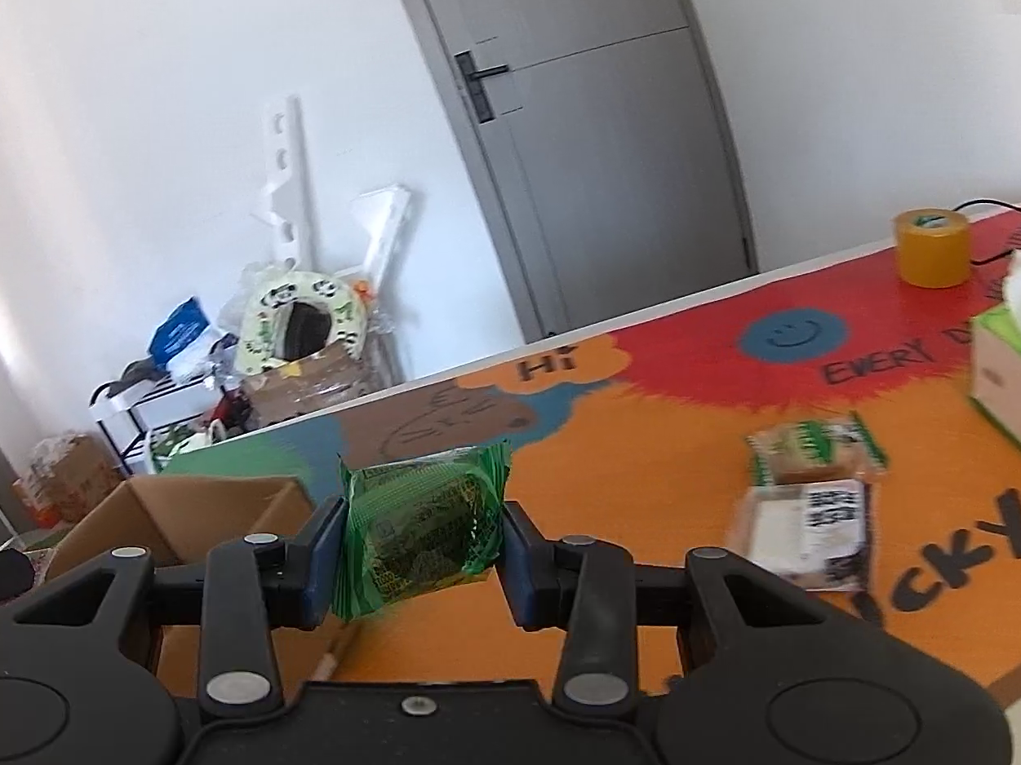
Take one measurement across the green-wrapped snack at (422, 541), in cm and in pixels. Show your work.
True span ~ 2.8 cm
Endpoints: (406, 461), (433, 590)
Apparent span = sqrt((433 - 406)**2 + (590 - 461)**2) = 132 px
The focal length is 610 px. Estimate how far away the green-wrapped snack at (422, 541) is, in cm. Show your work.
Depth = focal length * true span / apparent span = 610 * 2.8 / 132 = 12.9 cm
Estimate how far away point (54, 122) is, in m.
1.846
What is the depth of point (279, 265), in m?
1.756
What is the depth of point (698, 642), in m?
0.072
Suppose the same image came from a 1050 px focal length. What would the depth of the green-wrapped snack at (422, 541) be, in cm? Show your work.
Depth = focal length * true span / apparent span = 1050 * 2.8 / 132 = 22.3 cm
